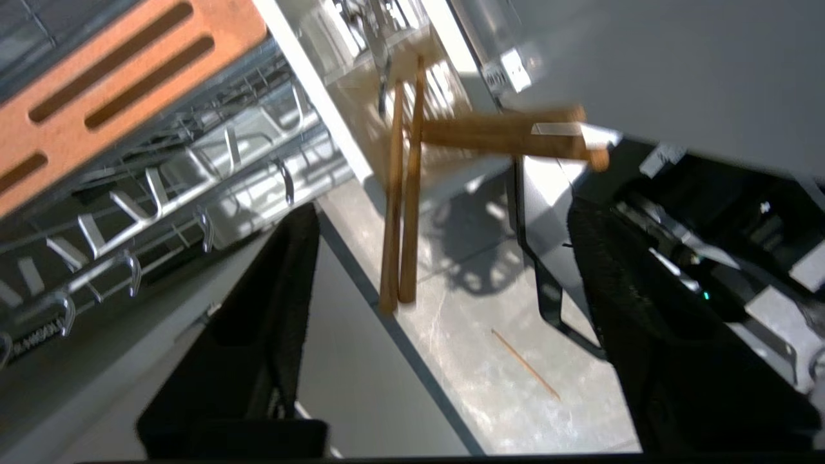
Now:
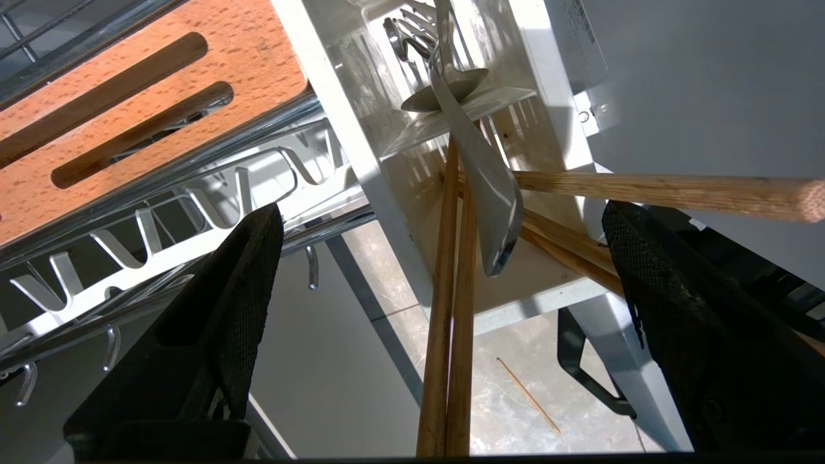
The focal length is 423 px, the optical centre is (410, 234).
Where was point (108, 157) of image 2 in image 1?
[127, 104]
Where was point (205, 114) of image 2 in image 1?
[196, 63]
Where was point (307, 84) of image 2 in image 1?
[266, 30]
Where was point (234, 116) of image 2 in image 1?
[215, 58]
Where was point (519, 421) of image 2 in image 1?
[520, 391]
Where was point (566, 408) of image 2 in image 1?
[563, 373]
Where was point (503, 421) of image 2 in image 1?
[505, 393]
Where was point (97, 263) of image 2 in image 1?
[116, 220]
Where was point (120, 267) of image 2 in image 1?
[135, 220]
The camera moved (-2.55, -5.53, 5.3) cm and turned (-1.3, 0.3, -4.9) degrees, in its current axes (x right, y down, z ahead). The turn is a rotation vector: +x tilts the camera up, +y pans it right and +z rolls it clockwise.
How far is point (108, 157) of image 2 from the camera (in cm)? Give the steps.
In image 1: (127, 104)
Lens distortion: small
Without the rotation = (127, 104) rotated by (1.3, -0.3, 4.9) degrees = (134, 69)
Shift in y = 69 - 157 = -88 px
Pixels from centre = 69 - 234 = -165 px
Depth = (focal length * move down - pixels from centre * move ahead) / shift = (423 * (-5.53) - (-165) * 5.3) / (-88) = (-2339.19 - (-874.5)) / (-88) = -1464.69 / (-88) = 16.6 cm
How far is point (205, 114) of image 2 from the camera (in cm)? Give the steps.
In image 1: (196, 63)
Lens distortion: small
Without the rotation = (196, 63) rotated by (1.3, -0.3, 4.9) degrees = (207, 33)
Shift in y = 33 - 114 = -81 px
Pixels from centre = 33 - 234 = -201 px
Depth = (focal length * move down - pixels from centre * move ahead) / shift = (423 * (-5.53) - (-201) * 5.3) / (-81) = (-2339.19 - (-1065.3)) / (-81) = -1273.89 / (-81) = 15.7 cm
